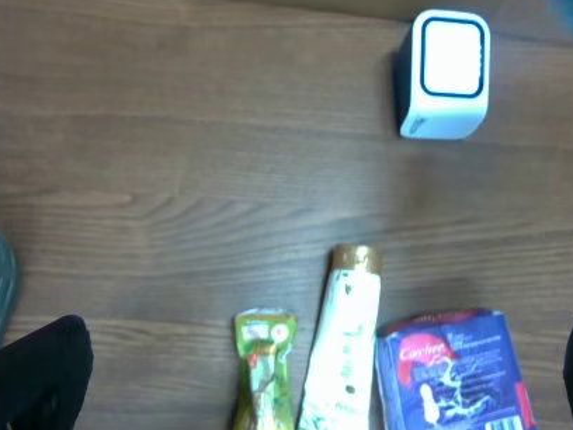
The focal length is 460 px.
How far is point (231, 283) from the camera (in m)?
0.452
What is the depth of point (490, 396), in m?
0.399
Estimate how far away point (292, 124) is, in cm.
51.7
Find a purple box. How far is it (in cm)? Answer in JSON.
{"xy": [452, 389], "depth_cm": 39.7}
